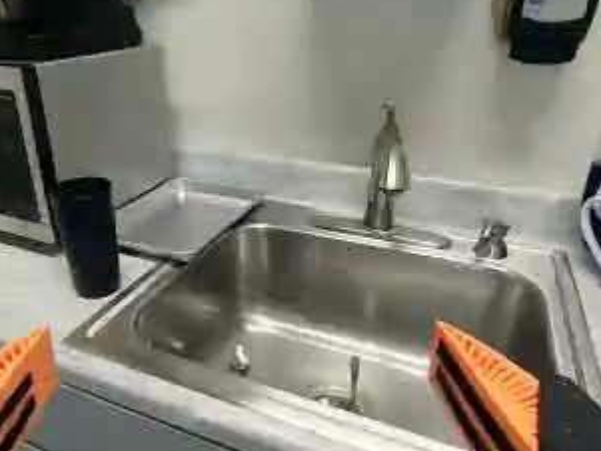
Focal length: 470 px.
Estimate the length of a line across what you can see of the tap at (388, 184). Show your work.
Actual span ≈ 18.4 cm
Edge pixels: (382, 231), (397, 122)
Span in the image = sqrt((397 - 382)^2 + (231 - 122)^2) = 110 px
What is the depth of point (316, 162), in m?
0.939
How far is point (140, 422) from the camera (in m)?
0.536
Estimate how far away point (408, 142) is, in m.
0.865
